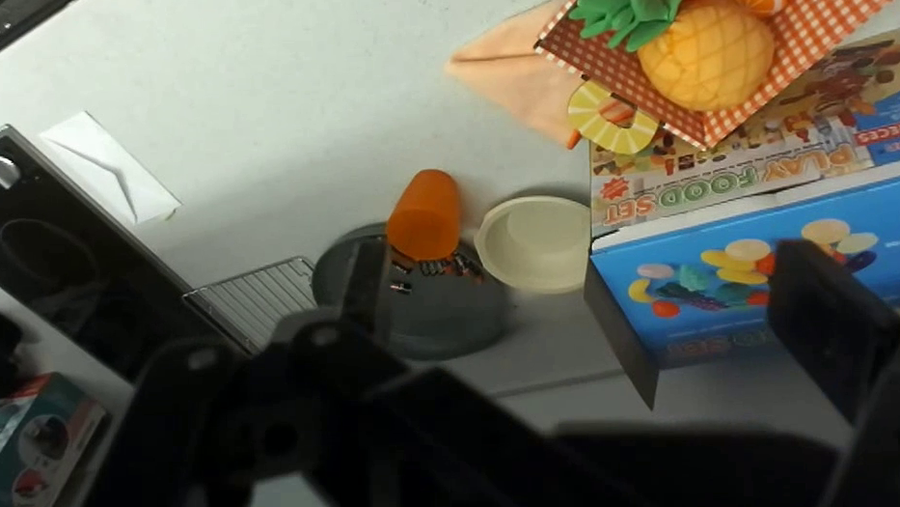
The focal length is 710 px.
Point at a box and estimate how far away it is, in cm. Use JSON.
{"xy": [783, 214], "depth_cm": 53.2}
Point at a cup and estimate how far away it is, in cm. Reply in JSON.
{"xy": [426, 214], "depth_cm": 74.4}
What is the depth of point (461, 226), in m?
0.859
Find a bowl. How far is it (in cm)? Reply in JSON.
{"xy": [535, 242], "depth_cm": 83.9}
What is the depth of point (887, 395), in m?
0.093
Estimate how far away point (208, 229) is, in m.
0.940
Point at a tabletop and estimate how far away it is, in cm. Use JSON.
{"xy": [300, 69], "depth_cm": 74.5}
